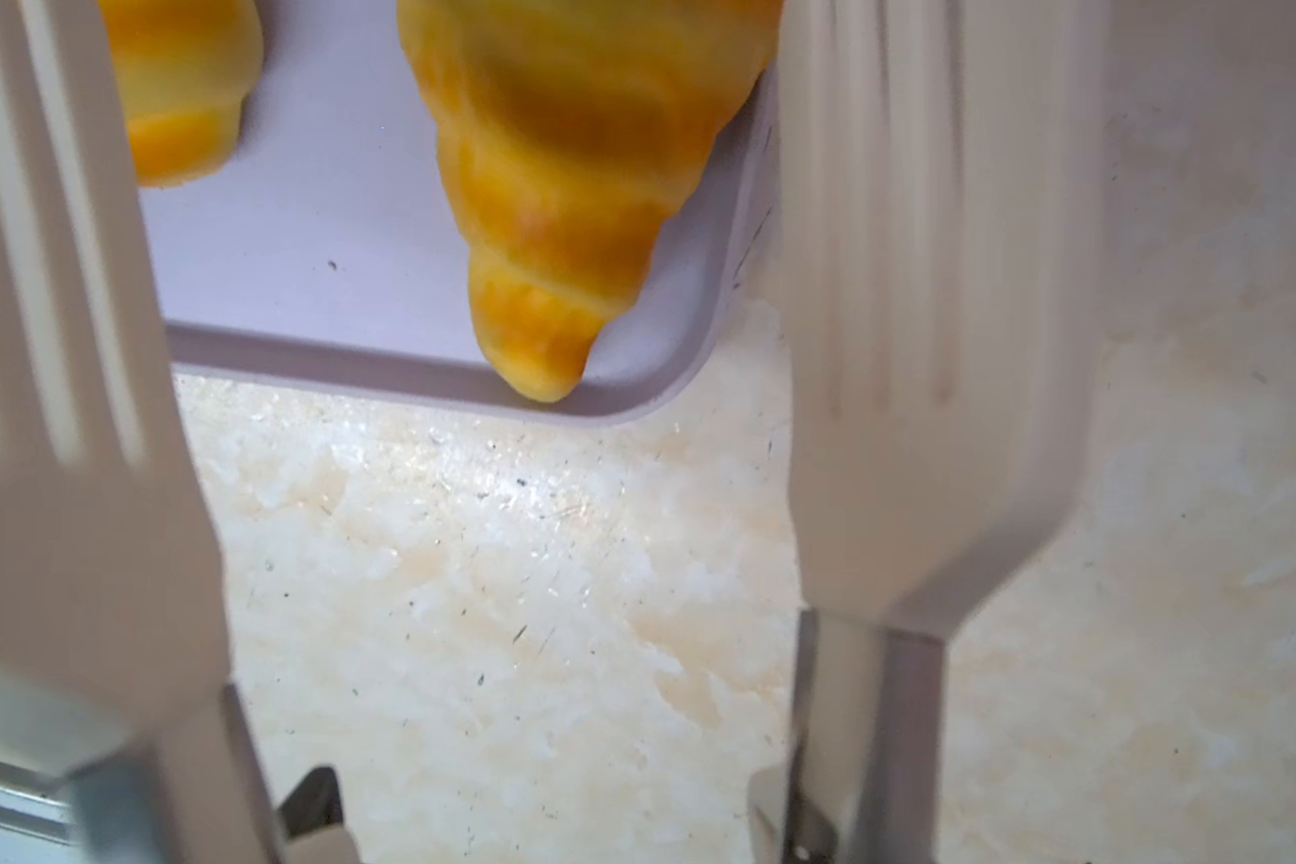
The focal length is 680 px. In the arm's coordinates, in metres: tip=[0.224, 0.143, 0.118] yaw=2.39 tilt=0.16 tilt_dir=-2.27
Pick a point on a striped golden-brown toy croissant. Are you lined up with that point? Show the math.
Striped golden-brown toy croissant: at (581, 91)
Spot straight below the gripper: (563, 484)
Gap right in the picture ~ 0.004 m
Gap up in the picture ~ 0.093 m
Picture right, in the arm's axes = (cos(yaw), sin(yaw)) = (cos(2.39), sin(2.39)) = (-0.731, 0.683)
Picture up, in the arm's axes = (-sin(yaw), cos(yaw)) = (-0.683, -0.731)
Move = gap right * picture right + gap up * picture up = 0.004 * (-0.731, 0.683) + 0.093 * (-0.683, -0.731) = (-0.066, -0.065) m
New position = tip + move = (0.224, 0.143) + (-0.066, -0.065) = (0.158, 0.078) m
Length of the move = sqrt((-0.066)**2 + (-0.065)**2) = 0.093 m
Lined up (within 0.02 m)? 0.093 >= 0.02, so no
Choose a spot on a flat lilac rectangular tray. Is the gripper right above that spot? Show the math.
Flat lilac rectangular tray: at (319, 270)
Spot straight below the gripper: (563, 484)
Gap right in the picture ~ -0.064 m
Gap up in the picture ~ 0.058 m
Picture right, in the arm's axes = (cos(yaw), sin(yaw)) = (cos(2.39), sin(2.39)) = (-0.731, 0.683)
Picture up, in the arm's axes = (-sin(yaw), cos(yaw)) = (-0.683, -0.731)
Move = gap right * picture right + gap up * picture up = -0.064 * (-0.731, 0.683) + 0.058 * (-0.683, -0.731) = (0.007, -0.086) m
New position = tip + move = (0.224, 0.143) + (0.007, -0.086) = (0.231, 0.057) m
Length of the move = sqrt(0.007**2 + (-0.086)**2) = 0.086 m
Lined up (within 0.02 m)? 0.086 >= 0.02, so no
